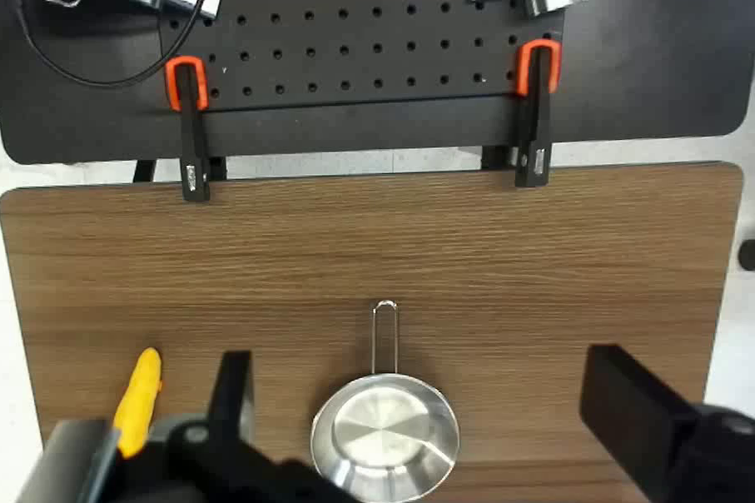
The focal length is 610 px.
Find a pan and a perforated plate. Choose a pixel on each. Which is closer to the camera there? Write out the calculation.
Pan: pixel (385, 437), depth ≈ 56.8 cm
Perforated plate: pixel (362, 67), depth ≈ 46.7 cm
Compare the depths: 46.7 < 56.8
Answer: perforated plate
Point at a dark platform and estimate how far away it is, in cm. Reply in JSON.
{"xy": [656, 83], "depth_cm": 47.4}
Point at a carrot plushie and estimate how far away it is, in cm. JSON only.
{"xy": [137, 403], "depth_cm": 51.6}
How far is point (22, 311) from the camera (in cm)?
54.7
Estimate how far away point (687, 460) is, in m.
0.102
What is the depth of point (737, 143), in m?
1.168
